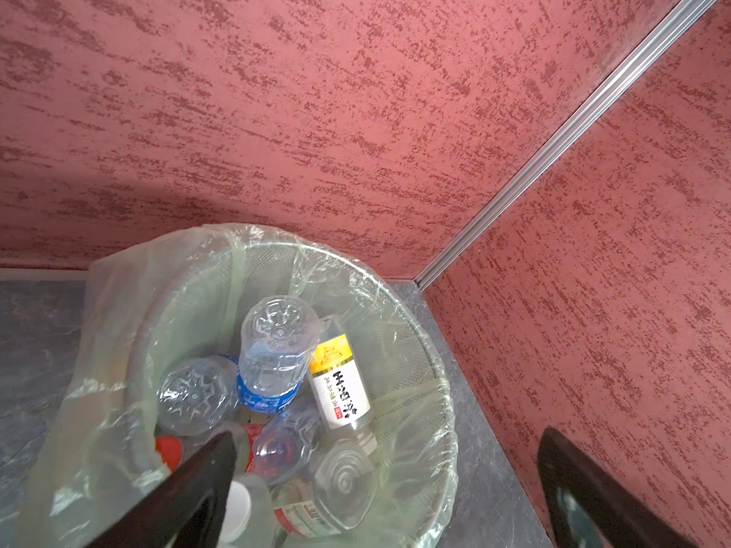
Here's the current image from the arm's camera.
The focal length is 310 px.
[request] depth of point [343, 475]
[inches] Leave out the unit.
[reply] 11.7
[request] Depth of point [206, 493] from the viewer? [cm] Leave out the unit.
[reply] 8.3
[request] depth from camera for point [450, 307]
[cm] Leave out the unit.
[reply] 92.2
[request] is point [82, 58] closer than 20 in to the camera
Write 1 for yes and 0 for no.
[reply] 1
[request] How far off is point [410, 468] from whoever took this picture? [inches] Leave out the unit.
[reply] 10.9
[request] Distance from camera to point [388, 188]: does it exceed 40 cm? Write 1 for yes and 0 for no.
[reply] 1
